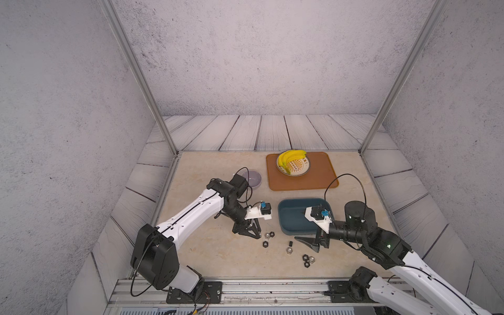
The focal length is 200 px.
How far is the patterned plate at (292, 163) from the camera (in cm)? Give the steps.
Edges: (275, 163), (310, 163)
True span: about 20.5 cm
Apparent span = 310 - 275 = 35 px
Distance = focal length * true span / apparent span = 200 * 20.5 / 35 = 117.1 cm
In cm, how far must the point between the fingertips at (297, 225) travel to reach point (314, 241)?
9.8
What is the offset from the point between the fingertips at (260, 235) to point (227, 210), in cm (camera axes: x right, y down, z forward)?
-10.8, -10.4, -7.0
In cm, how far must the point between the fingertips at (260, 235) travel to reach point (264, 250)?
17.3
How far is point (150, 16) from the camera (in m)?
0.75
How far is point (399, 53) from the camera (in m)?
0.85
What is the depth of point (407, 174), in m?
0.90
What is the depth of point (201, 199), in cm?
53.6
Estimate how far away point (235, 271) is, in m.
0.80
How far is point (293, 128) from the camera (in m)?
1.14
